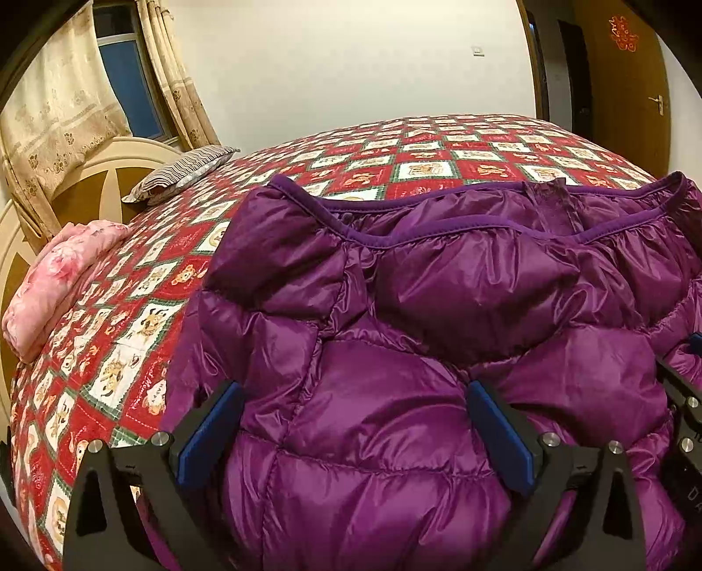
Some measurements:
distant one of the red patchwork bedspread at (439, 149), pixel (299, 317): The red patchwork bedspread at (439, 149).
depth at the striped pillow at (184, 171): 94.6 centimeters.
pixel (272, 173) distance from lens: 56.3 centimeters.
